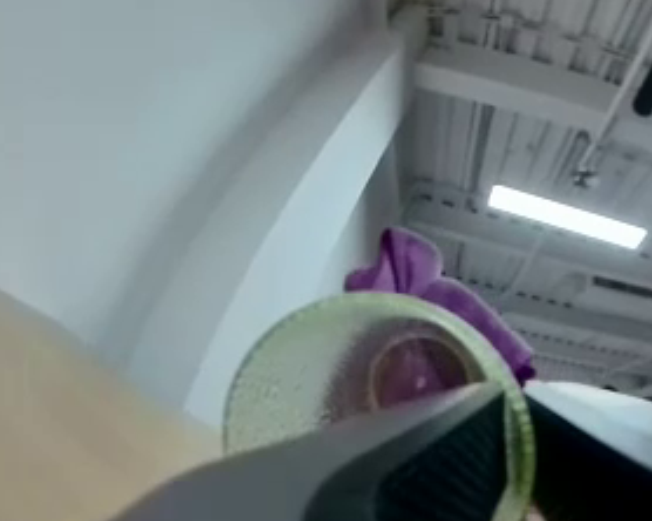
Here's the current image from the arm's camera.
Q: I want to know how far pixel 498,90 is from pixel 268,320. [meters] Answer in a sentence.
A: The distance from pixel 498,90 to pixel 268,320 is 1.611m.
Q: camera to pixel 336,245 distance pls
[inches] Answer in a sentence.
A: The range from the camera to pixel 336,245 is 97.0in.
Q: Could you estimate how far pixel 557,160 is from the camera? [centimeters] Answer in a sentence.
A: Pixel 557,160 appears at a camera distance of 216.5cm.
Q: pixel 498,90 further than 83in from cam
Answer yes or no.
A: No.
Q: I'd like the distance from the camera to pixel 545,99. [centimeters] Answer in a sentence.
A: In camera coordinates, pixel 545,99 has a depth of 150.7cm.
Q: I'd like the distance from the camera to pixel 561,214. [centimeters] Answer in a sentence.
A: From the lens, pixel 561,214 is about 194.4cm away.
